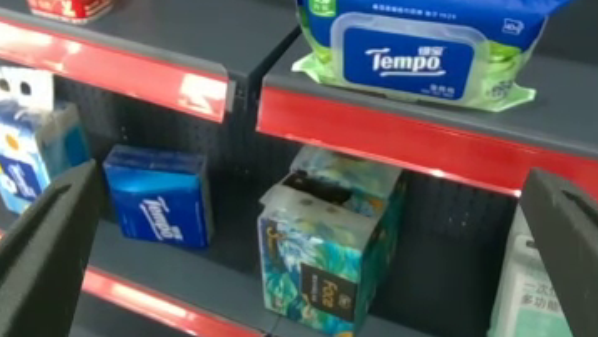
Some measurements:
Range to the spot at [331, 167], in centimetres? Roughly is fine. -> 66 cm
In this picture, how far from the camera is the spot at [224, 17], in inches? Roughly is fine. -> 21 in
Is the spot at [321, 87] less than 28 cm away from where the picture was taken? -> no
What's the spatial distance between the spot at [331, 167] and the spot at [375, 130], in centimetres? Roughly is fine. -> 23 cm
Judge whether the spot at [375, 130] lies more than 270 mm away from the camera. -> yes
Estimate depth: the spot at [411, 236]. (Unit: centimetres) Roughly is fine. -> 83 cm
